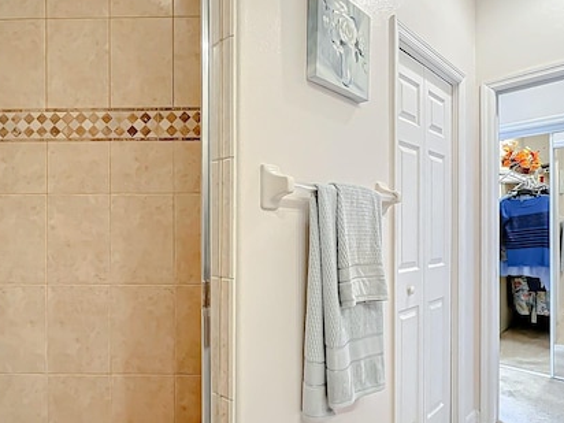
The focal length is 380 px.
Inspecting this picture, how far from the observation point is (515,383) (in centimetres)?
298

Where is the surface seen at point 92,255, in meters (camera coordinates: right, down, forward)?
(-0.90, 0.21, 1.76)

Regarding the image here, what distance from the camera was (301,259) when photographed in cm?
114

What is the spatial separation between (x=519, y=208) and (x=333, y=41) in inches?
144

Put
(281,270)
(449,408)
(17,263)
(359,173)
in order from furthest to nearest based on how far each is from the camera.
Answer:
(449,408), (17,263), (359,173), (281,270)

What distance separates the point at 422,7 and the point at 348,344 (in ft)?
5.18

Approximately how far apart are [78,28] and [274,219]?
4.80 feet

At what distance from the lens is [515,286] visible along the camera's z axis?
4356 millimetres

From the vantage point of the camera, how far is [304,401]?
1088mm

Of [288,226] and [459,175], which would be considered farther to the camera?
[459,175]

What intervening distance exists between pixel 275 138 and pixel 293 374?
68cm

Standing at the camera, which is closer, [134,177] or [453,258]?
[134,177]

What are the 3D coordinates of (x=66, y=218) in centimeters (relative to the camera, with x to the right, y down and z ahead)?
(-102, 3, 175)

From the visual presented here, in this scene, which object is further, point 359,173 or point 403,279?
point 403,279

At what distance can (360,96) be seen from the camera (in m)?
1.36

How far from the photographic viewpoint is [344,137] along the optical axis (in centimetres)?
132

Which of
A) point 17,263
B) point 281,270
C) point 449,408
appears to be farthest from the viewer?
point 449,408

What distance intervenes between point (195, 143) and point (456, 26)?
5.19 feet

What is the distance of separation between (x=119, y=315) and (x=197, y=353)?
1.36ft

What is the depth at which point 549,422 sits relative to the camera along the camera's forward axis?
2354mm

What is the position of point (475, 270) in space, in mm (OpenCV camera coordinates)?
(1162, 360, 2318)

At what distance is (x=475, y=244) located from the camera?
91.5 inches

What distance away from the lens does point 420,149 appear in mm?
1904
